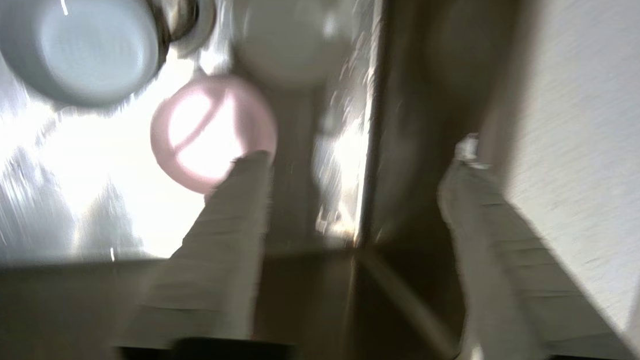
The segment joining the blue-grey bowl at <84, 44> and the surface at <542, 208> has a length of 437 mm.
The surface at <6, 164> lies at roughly 379 mm from the camera.
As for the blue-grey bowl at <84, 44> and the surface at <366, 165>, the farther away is the surface at <366, 165>.
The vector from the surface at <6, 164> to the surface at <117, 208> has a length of 110 mm.
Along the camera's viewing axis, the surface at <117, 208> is 414 mm out.
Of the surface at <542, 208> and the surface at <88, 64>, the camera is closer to the surface at <542, 208>.
